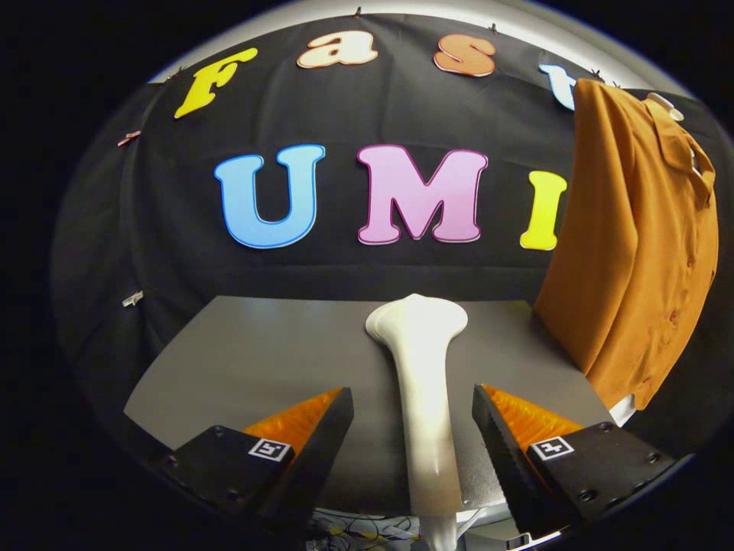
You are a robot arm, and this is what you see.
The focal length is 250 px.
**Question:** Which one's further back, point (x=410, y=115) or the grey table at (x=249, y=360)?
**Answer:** point (x=410, y=115)

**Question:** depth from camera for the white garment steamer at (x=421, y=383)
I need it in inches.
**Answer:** 6.7 inches

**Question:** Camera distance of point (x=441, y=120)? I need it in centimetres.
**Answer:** 51.0 centimetres

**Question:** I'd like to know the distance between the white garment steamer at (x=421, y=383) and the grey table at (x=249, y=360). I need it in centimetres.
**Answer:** 19.0 centimetres

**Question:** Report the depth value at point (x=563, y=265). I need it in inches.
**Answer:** 8.2 inches

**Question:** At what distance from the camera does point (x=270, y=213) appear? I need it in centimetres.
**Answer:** 60.5 centimetres

